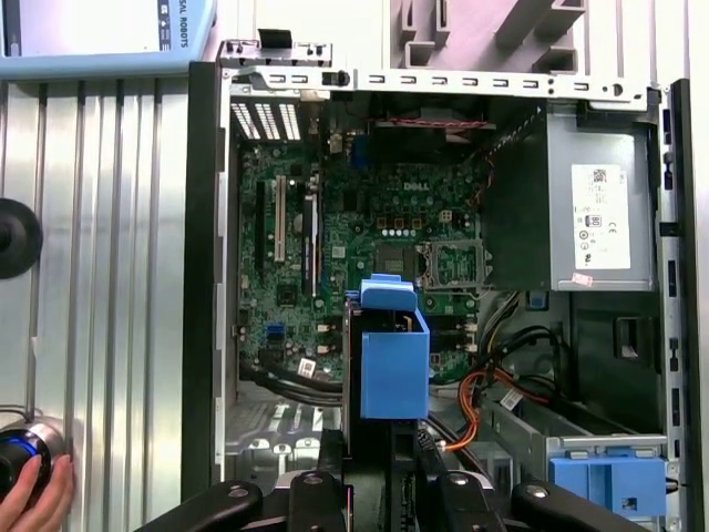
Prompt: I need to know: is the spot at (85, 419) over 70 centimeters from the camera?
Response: no

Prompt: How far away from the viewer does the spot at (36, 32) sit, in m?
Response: 0.437 meters, roughly.

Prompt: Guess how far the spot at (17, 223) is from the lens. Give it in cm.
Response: It's about 44.2 centimeters away.

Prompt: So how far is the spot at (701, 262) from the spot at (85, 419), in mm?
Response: Approximately 566 millimeters.

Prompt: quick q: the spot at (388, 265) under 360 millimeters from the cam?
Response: no

